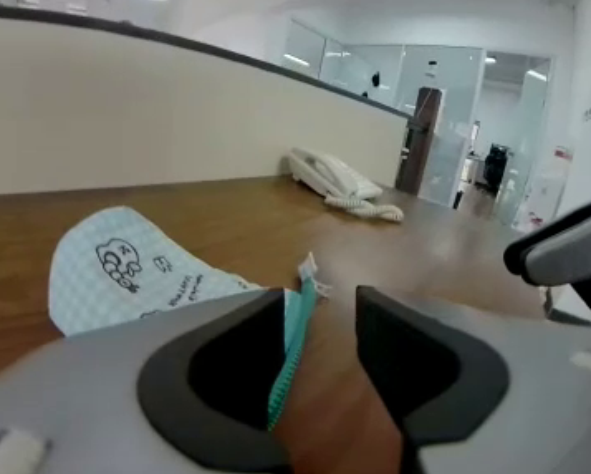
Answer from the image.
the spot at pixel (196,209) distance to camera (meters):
0.390
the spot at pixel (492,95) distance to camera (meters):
2.842
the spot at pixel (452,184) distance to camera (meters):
3.268
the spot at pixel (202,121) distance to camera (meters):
0.448
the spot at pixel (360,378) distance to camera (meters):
0.181
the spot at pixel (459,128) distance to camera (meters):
2.944
